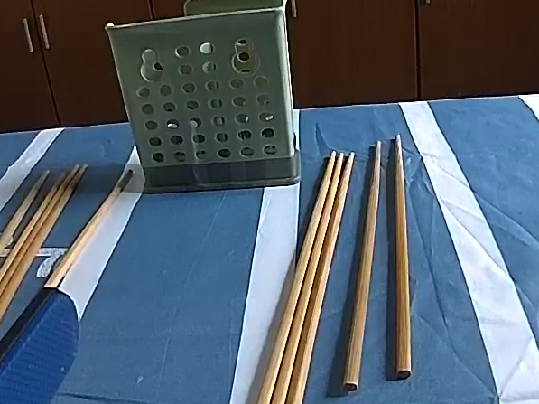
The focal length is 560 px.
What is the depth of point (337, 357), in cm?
26.8
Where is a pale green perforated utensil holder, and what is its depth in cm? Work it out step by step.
Position in the image: (203, 78)
Opposite edges: (124, 100), (290, 86)
Size in pixels = √((290 - 124)² + (100 - 86)²) = 167 px
True size ≈ 12.4 cm
Depth = focal length · true size / size in pixels = 560 · 12.4 / 167 = 41.6 cm
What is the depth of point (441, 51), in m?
1.564
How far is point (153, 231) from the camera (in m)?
0.385
